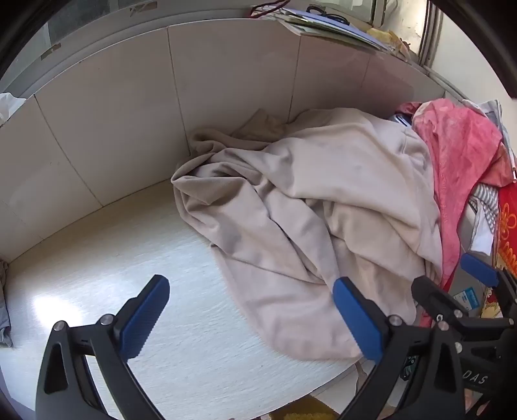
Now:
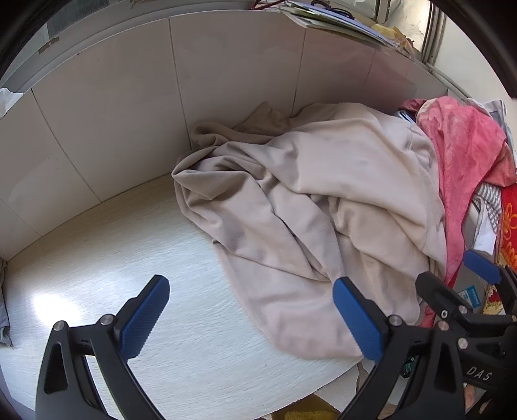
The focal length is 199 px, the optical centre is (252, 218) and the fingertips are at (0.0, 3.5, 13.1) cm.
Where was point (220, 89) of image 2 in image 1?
[217, 97]
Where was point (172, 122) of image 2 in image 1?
[170, 130]
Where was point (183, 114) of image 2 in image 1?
[182, 121]
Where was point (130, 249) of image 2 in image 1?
[130, 253]
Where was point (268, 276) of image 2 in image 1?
[265, 279]
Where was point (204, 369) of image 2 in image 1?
[202, 369]
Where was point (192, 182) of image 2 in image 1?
[190, 187]
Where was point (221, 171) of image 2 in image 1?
[219, 177]
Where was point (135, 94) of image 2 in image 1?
[135, 102]
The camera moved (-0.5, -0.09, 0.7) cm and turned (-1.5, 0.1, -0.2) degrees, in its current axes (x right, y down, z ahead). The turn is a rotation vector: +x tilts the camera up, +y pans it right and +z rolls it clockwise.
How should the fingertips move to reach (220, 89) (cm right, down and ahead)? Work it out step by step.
Match in image 1: (217, 97)
Lens distortion: too large to triangulate
Depth ≈ 24.0 cm
Right of the camera ≈ -4.7 cm
Down from the camera ≈ -18.7 cm
From the fingertips = (right, down, depth) - fingertips = (-4.7, -18.7, 24.0) - (0.0, 3.5, 13.1) = (-4.7, -22.2, 10.9) cm
If I closed now, would that point be between the fingertips? no
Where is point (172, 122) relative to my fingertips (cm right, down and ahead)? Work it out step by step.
Match in image 1: (170, 130)
Lens distortion: too large to triangulate
Depth ≈ 25.1 cm
Right of the camera ≈ -11.8 cm
Down from the camera ≈ -14.1 cm
From the fingertips = (right, down, depth) - fingertips = (-11.8, -14.1, 25.1) - (0.0, 3.5, 13.1) = (-11.8, -17.6, 12.0) cm
If I closed now, would that point be between the fingertips? no
